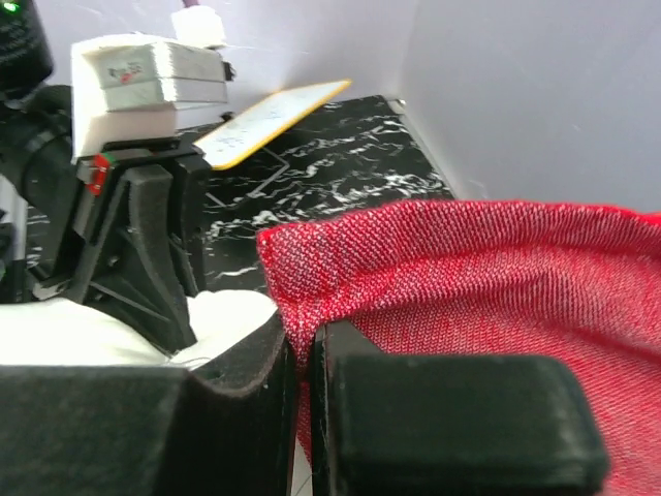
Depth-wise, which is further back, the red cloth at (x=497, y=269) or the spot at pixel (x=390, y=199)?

spot at pixel (x=390, y=199)

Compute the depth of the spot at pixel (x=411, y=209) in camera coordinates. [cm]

11.7

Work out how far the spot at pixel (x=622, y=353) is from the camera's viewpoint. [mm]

141

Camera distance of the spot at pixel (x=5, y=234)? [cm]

61.0

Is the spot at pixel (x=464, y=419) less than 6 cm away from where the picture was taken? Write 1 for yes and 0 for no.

1

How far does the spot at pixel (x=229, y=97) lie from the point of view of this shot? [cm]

79.5

